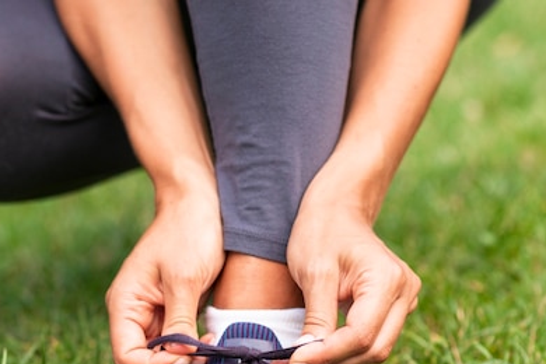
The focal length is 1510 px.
Input: Is the white sock near (261, 317) more distant from the camera than 80 cm? Answer yes or no.
Output: Yes
Input: Tell me the distance from the viewpoint to the surface at (325, 300). Reply in plain English.
Output: I'd estimate 106.6 cm.
Input: What's the range from the camera to the surface at (318, 67)? Reply in plain English.
Output: I'd say 113.5 cm.
Input: Give the depth of the surface at (126, 23) relative to the camera. Reply in plain English.
Output: 123.4 cm or so.
Input: depth from camera for the surface at (370, 86)
Reply in plain English.
Output: 116.4 cm from the camera.
Input: how far is the white sock near (261, 317) from the surface at (126, 23) in real life
Reply in plain English.
Output: Roughly 28.9 cm.
